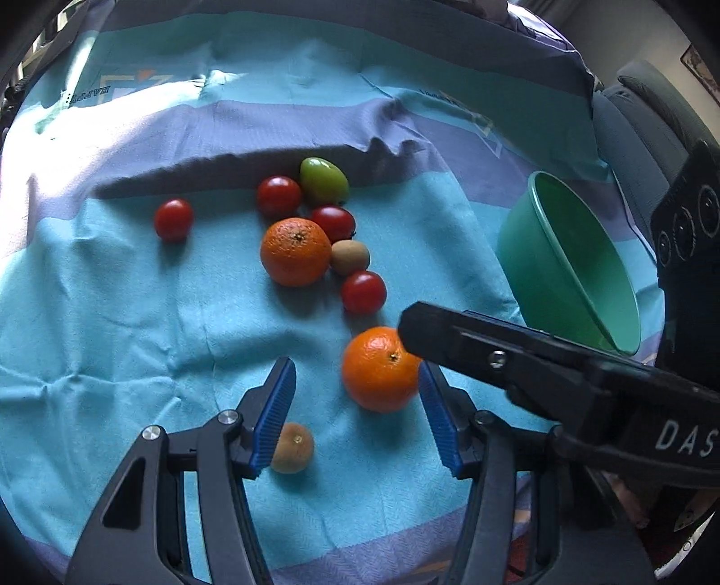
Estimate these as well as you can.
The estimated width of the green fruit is 35 millimetres.
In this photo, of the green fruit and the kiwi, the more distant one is the green fruit.
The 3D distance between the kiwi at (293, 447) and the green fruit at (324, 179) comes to 170 millimetres.
